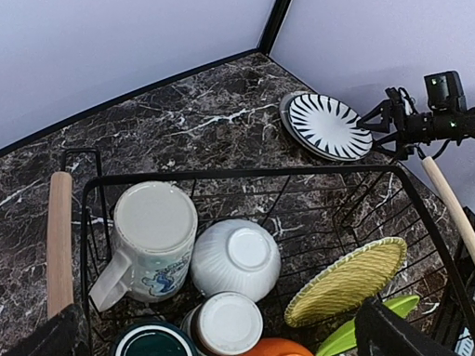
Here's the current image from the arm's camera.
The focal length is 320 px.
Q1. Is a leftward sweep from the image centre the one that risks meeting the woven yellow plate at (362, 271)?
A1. no

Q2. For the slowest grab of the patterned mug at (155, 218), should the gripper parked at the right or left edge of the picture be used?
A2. right

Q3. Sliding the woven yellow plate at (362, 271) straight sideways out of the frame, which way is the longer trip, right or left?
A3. left

